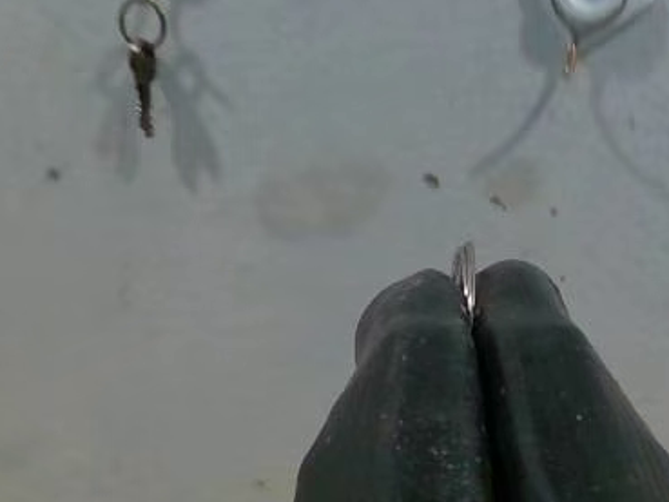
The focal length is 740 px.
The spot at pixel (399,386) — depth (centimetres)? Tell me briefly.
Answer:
6.7 cm or so.
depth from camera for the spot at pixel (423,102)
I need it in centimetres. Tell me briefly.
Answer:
The depth is 36.0 cm.
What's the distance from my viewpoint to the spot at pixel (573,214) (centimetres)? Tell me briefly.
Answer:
Looks like 34.1 cm.
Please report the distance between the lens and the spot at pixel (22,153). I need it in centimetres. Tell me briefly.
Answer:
Roughly 47.5 cm.
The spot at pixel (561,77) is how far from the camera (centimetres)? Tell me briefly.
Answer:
Roughly 32.9 cm.
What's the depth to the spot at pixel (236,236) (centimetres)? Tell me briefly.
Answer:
42.7 cm, roughly.
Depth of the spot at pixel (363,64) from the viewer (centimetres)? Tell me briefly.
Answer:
Maybe 36.9 cm.
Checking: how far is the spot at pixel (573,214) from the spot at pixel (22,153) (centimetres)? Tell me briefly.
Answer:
Estimated: 33.8 cm.
